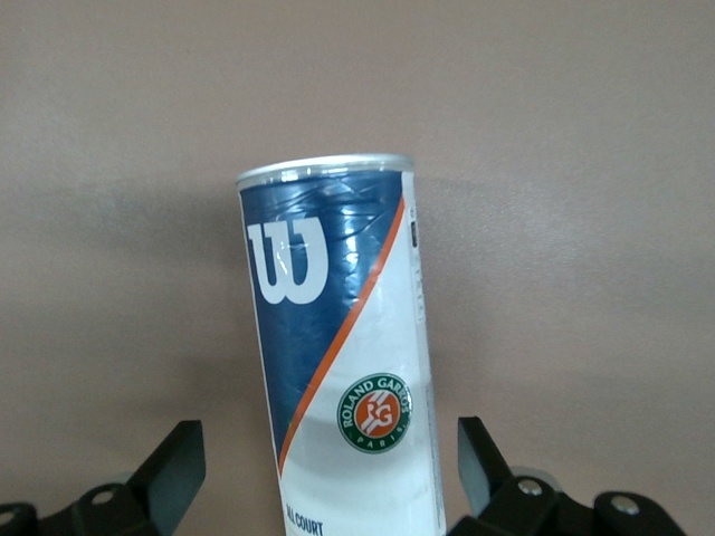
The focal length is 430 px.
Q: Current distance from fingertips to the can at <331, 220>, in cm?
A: The fingertips are 7.9 cm from the can at <331, 220>.
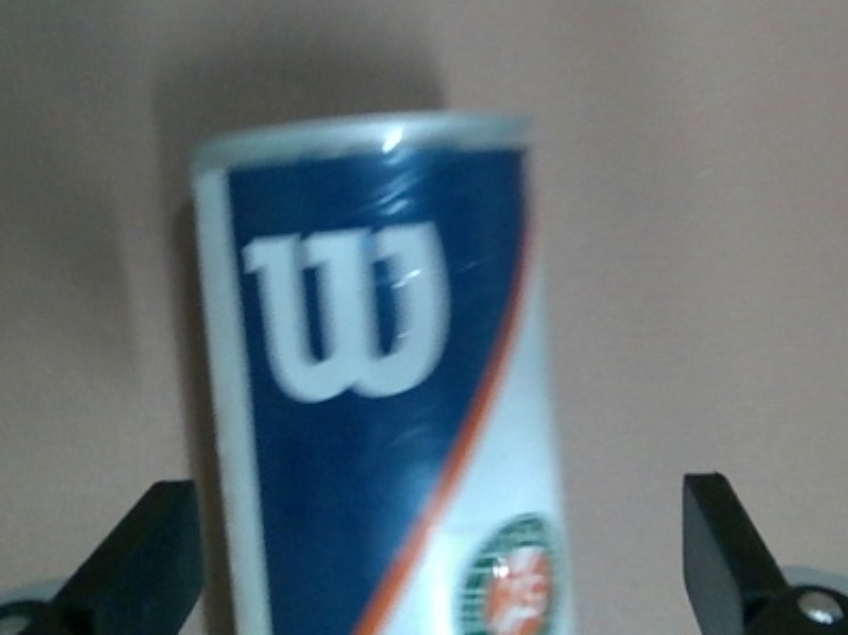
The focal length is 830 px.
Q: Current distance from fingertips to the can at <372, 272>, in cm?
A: The fingertips are 4.7 cm from the can at <372, 272>.
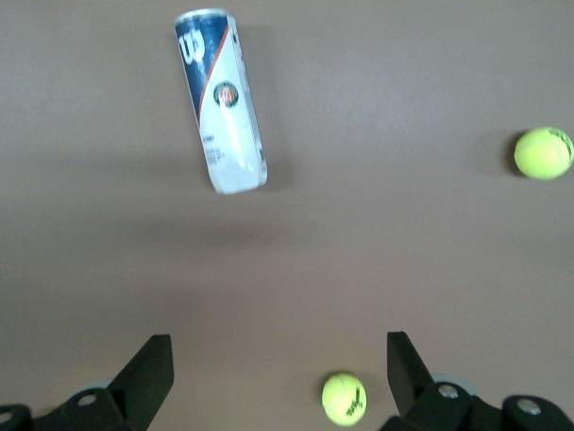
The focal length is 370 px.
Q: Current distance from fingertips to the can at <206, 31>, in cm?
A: The fingertips are 36.6 cm from the can at <206, 31>.
